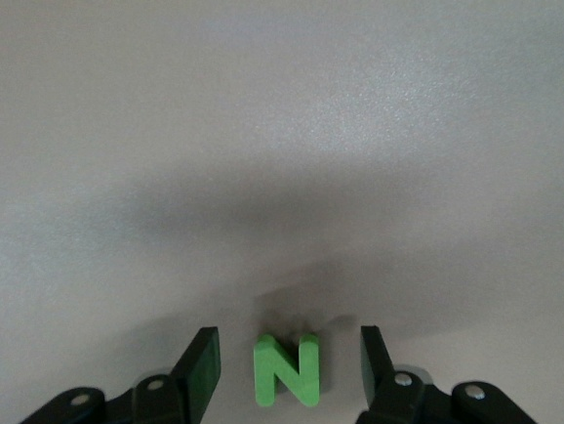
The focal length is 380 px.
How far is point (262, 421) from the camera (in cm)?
17.7
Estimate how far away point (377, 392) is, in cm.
10.9
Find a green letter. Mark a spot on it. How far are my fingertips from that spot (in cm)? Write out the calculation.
Where the fingertips would meet: at (289, 342), depth ≈ 16.4 cm
Green letter: at (274, 364), depth ≈ 16.8 cm
Ahead = object depth − fingertip depth = 16.8 − 16.4 = 0.4 cm
Right of the fingertips ≈ -0.7 cm
Down from the fingertips ≈ 1.2 cm
Distance = √(ahead² + right² + down²) = √(0.4² + (-0.7)² + 1.2²) = 1.4 cm
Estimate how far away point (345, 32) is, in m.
0.16
